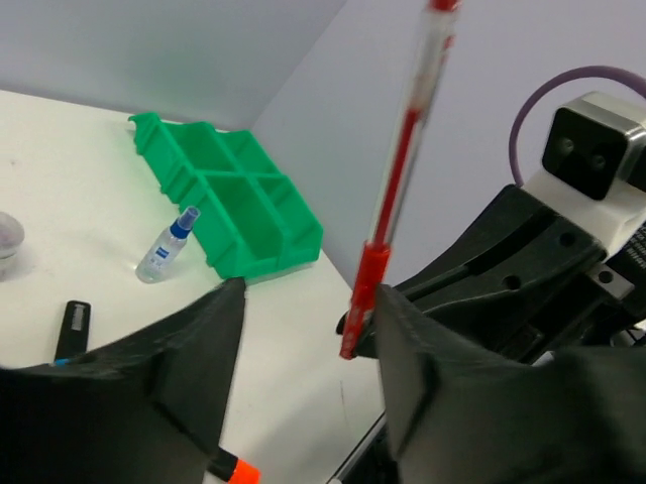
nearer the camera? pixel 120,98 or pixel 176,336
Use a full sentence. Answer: When pixel 120,98 and pixel 176,336 are compared by distance to the camera, the closer is pixel 176,336.
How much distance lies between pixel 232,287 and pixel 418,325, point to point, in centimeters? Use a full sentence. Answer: The distance from pixel 232,287 to pixel 418,325 is 6.5 centimetres.
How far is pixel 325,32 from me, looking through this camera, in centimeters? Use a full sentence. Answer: The camera sees pixel 325,32 at a depth of 87.0 centimetres.
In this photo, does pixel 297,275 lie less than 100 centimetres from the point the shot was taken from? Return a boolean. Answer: True
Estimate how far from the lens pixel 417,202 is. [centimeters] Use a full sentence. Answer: Pixel 417,202 is at a depth of 81.0 centimetres.
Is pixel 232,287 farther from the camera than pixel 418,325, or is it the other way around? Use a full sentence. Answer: Of pixel 232,287 and pixel 418,325, the one with the larger depth is pixel 232,287.
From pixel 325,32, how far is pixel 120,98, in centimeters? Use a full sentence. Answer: distance from pixel 325,32 to pixel 120,98 is roughly 45.4 centimetres
